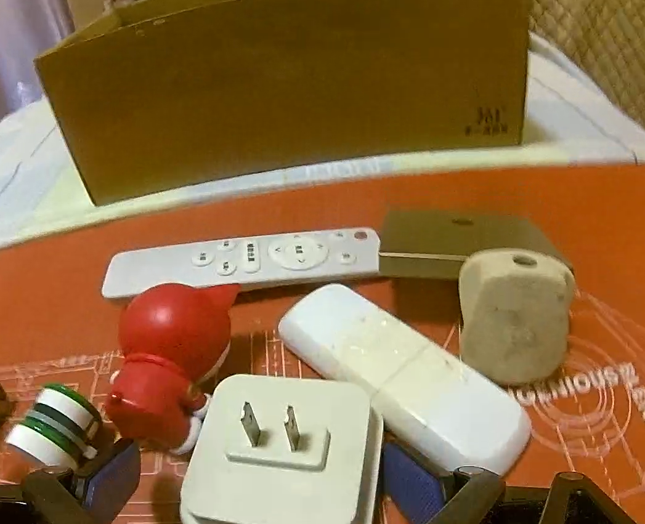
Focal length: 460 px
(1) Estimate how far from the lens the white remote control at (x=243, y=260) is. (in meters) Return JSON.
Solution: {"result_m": 0.226}
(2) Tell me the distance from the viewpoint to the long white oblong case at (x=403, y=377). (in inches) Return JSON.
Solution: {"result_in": 6.5}
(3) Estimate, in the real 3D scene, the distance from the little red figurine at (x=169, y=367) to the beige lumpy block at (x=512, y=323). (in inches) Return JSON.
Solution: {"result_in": 5.0}
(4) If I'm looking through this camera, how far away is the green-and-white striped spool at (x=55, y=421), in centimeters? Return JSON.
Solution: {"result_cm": 14.4}
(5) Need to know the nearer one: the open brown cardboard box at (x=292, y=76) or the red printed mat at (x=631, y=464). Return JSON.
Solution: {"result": "red printed mat"}
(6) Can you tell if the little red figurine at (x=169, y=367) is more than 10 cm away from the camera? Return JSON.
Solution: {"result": true}
